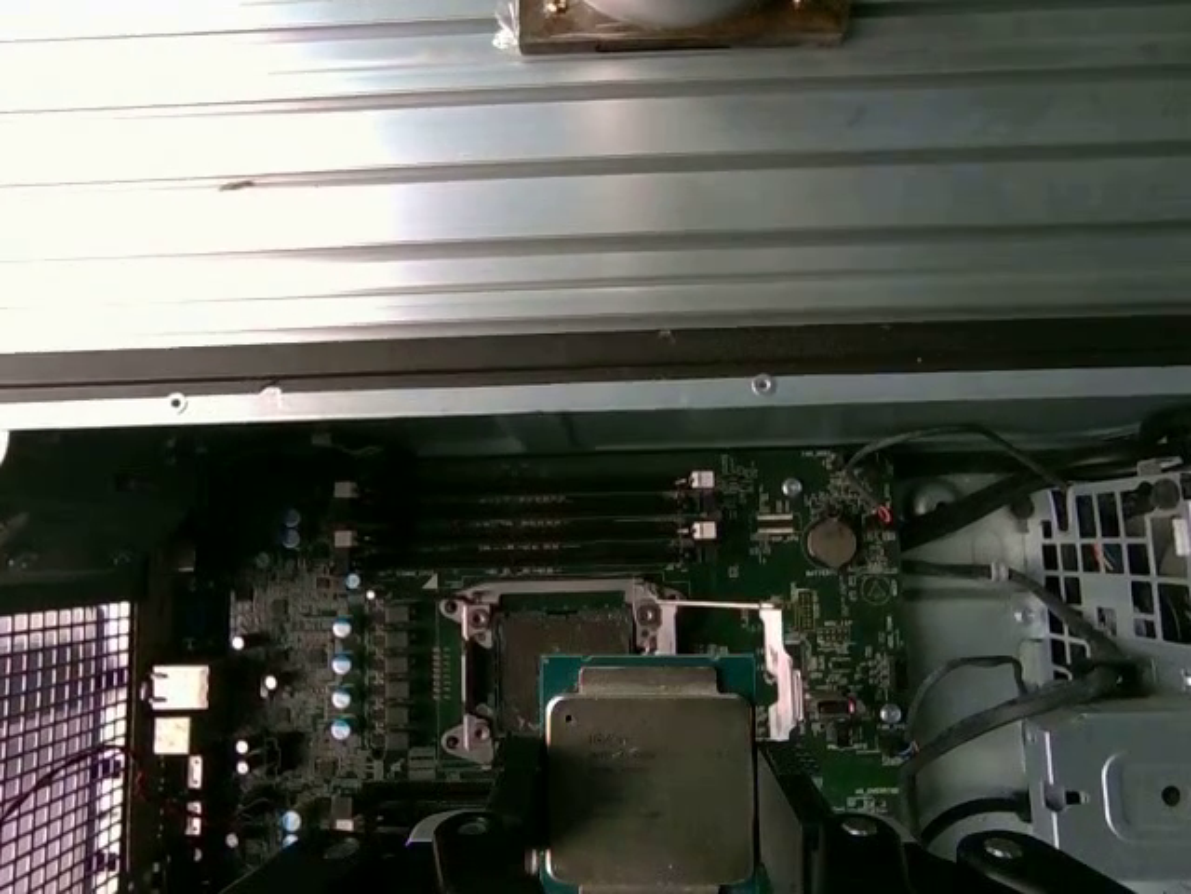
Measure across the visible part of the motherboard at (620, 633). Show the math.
Actual size ≈ 28.1 cm
Edges: (239, 665), (900, 610)
Size in pixels = sqrt((900 - 239)^2 + (665 - 610)^2) = 663 px
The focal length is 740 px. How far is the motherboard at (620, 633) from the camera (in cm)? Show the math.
Distance = focal length * actual size / size in pixels = 740 * 28.1 / 663 = 31.4 cm
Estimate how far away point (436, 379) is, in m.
0.17
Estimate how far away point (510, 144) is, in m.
0.36
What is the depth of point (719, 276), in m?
0.35
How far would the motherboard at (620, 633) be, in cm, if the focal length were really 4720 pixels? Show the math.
Distance = focal length * actual size / size in pixels = 4720 * 28.1 / 663 = 200.0 cm
